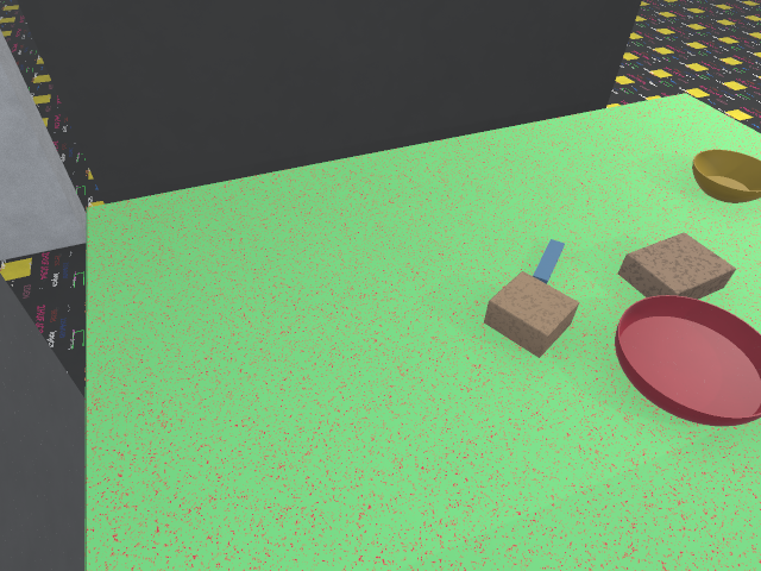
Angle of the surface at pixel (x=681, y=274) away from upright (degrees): 90
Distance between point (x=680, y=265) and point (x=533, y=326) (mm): 185
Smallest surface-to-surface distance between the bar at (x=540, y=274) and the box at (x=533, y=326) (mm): 26
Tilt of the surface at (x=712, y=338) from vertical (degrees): 89
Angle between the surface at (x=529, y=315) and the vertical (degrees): 89
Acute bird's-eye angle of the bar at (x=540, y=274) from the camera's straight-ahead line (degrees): 28
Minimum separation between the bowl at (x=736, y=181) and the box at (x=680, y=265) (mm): 119
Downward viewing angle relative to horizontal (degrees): 44
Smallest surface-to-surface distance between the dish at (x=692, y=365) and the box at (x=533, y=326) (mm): 37
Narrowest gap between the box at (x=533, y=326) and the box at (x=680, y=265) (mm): 93
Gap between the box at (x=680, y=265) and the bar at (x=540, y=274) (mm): 60
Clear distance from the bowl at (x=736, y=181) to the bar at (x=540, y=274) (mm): 216
